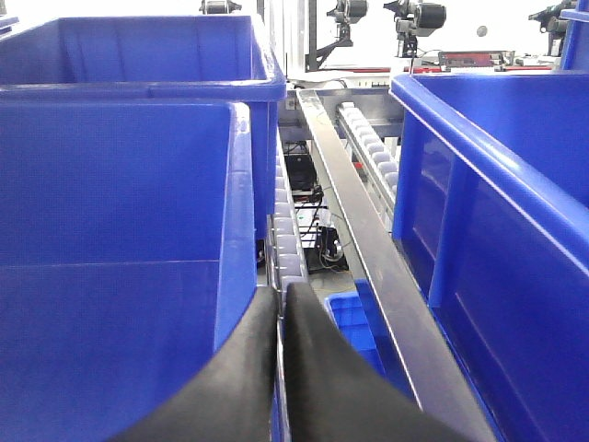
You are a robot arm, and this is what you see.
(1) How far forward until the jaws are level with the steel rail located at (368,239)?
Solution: Approx. 11.2 in
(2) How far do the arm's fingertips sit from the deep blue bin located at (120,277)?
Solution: Approx. 13.2 in
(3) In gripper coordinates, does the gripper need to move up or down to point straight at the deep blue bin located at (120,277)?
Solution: Down
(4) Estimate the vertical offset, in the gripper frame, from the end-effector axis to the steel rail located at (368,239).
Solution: 4.8 in down
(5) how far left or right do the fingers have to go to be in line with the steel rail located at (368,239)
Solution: 3.3 in right
